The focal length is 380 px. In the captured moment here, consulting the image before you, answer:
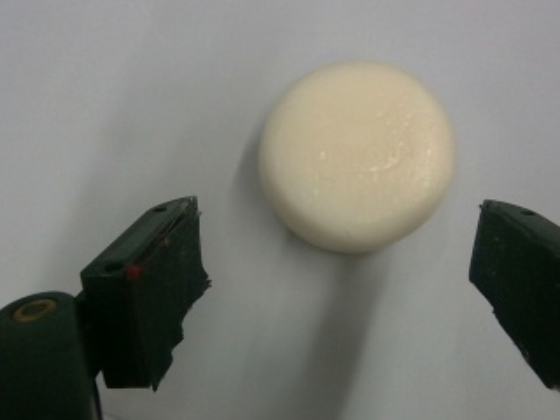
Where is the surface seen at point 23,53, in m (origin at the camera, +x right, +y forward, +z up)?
(-0.113, 0.175, 0.070)

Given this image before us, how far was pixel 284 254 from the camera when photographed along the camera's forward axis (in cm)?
15.2

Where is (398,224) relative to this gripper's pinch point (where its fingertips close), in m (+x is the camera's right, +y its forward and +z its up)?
(0.021, 0.007, 0.003)

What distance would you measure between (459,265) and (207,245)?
0.331ft

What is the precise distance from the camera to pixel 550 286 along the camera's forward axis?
69 millimetres

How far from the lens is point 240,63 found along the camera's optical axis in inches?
6.60

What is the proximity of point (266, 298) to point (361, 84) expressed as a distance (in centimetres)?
8.6

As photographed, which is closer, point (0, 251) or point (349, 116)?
point (349, 116)

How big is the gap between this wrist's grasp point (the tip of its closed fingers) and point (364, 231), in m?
0.013

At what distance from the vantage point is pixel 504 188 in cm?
15.1

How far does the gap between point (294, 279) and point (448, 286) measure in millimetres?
61

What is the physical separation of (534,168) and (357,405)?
120 millimetres

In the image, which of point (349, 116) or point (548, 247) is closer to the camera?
point (548, 247)

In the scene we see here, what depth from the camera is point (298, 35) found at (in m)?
0.169

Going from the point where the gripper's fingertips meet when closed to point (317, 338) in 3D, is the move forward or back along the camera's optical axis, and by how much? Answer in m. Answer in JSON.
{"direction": "forward", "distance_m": 0.032}

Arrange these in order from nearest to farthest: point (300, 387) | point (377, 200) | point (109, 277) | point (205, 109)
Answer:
point (109, 277), point (377, 200), point (300, 387), point (205, 109)

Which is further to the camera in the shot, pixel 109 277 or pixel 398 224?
pixel 398 224

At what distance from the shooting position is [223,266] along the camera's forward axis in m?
0.152

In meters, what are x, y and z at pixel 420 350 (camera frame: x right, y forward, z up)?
(0.054, 0.142, -0.054)

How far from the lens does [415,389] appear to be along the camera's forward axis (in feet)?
0.459

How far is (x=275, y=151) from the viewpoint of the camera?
0.405 feet

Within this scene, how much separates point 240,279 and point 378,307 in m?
0.055

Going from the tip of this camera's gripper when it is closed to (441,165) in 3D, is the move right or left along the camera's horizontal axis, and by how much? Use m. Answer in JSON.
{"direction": "right", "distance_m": 0.036}

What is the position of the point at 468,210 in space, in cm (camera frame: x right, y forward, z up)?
(7.7, 15.0, 0.0)

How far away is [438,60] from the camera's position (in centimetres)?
16.3

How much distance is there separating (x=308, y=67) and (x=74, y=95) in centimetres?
10.3

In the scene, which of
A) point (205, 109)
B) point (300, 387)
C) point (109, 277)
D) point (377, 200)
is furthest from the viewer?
point (205, 109)
